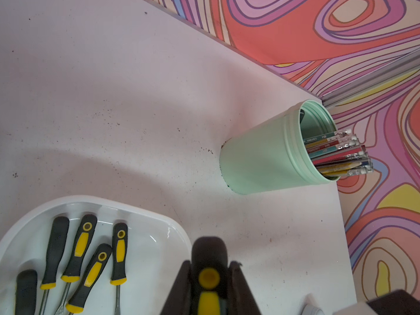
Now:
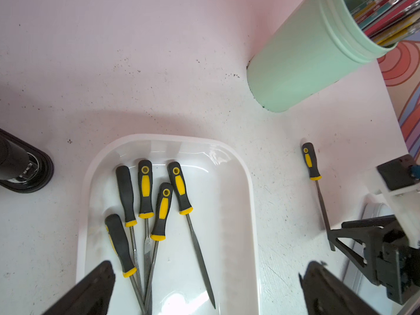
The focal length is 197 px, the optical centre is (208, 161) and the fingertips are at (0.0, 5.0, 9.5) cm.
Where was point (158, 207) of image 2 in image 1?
[87, 272]
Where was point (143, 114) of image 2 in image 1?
[108, 165]
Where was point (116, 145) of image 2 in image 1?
[60, 202]
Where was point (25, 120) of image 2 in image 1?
out of view
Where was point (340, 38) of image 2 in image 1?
[295, 159]
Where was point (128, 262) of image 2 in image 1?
out of view
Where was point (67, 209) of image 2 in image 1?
out of view
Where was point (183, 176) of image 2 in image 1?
[127, 241]
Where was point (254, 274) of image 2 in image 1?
out of view
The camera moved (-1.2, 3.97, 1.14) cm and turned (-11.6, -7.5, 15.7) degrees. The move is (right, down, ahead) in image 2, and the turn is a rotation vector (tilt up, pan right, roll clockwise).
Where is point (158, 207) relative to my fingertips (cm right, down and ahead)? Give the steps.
Same point in image 1: (87, 272)
Lens distortion: small, but non-square pixels can throw off triangulation
Estimated depth ≈ 22.9 cm
Right of the camera ≈ -5.8 cm
Down from the camera ≈ 5.1 cm
Offset = (right, down, depth) - fingertips = (-5.8, 5.1, 22.9) - (0.0, 5.0, 9.5) = (-5.8, 0.1, 13.4) cm
Between the fingers? no
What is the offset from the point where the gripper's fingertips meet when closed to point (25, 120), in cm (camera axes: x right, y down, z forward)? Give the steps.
Same point in image 1: out of view, so can't triangulate
Estimated depth ≈ 20.4 cm
Right of the camera ≈ -19.0 cm
Down from the camera ≈ -4.0 cm
Offset = (right, down, depth) - fingertips = (-19.0, -4.0, 20.4) - (0.0, 5.0, 9.5) = (-19.0, -9.0, 10.9) cm
Between the fingers? no
